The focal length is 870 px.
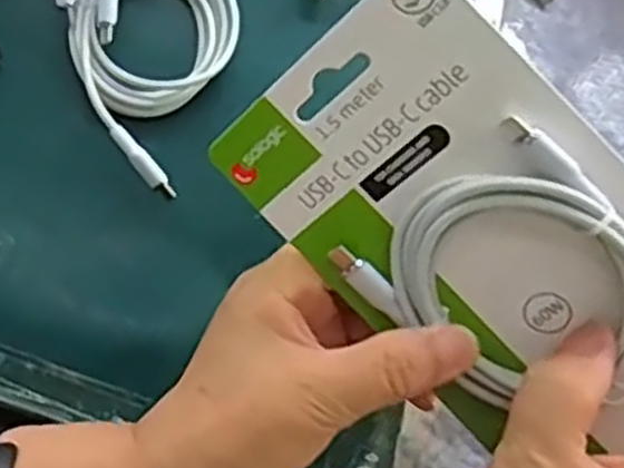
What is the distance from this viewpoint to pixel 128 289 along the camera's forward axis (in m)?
0.381

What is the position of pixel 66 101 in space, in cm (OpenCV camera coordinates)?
(-11.6, -6.2, 39.8)

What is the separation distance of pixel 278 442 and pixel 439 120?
0.384 ft

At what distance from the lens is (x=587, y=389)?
288 millimetres

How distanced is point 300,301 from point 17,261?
0.145 m

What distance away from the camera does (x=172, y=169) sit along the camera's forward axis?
0.390 metres

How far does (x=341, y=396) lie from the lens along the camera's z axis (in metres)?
0.292

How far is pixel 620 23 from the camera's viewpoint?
1.483ft

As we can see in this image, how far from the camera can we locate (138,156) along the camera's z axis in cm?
38.0

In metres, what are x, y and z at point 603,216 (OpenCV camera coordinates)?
(0.086, -0.006, 0.282)

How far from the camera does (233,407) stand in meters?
0.295

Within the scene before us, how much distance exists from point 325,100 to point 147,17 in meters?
0.166

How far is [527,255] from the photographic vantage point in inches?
11.91

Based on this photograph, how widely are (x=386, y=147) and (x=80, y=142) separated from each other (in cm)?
16.4

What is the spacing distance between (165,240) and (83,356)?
0.062 metres

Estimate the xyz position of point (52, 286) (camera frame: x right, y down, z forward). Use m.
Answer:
(-0.116, 0.024, 0.381)

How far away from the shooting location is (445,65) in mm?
284
